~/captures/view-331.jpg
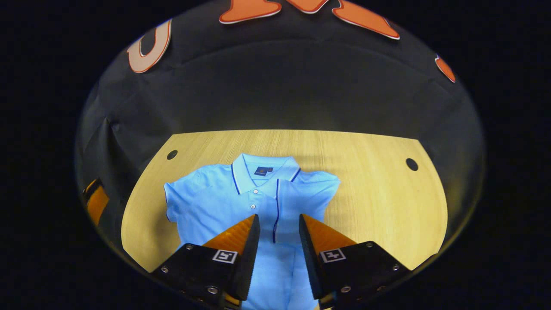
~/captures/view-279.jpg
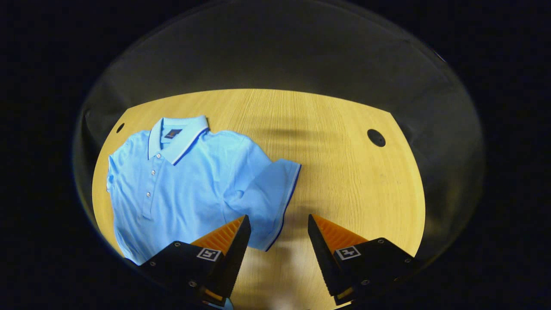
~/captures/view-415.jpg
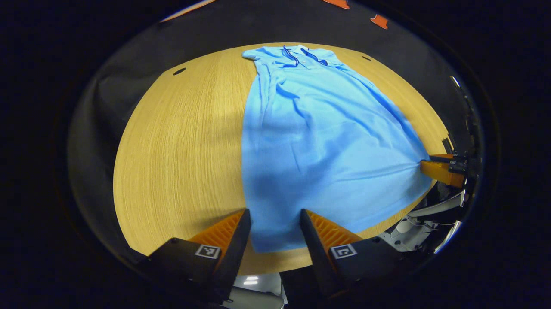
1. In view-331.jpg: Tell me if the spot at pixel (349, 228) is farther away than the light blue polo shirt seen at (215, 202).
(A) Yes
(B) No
(B)
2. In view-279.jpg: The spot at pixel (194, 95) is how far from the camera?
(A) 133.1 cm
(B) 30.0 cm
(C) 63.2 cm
(B)
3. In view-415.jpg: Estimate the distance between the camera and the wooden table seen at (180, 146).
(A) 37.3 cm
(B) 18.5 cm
(B)
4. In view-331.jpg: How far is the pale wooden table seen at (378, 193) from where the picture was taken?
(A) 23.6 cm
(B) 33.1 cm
(A)
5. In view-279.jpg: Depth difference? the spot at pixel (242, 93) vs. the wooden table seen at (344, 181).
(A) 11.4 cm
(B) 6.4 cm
(A)
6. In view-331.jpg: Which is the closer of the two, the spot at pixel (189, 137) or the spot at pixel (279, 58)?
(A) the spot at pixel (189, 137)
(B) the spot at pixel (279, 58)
(B)
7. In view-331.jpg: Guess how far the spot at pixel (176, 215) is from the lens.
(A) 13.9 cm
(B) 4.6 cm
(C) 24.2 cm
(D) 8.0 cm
(C)
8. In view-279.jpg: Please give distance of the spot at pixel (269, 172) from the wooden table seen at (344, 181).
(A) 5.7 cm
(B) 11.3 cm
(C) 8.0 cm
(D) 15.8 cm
(B)
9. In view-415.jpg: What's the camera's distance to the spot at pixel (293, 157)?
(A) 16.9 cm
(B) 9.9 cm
(A)
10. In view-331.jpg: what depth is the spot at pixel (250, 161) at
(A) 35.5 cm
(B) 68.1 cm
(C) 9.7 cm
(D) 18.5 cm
(A)
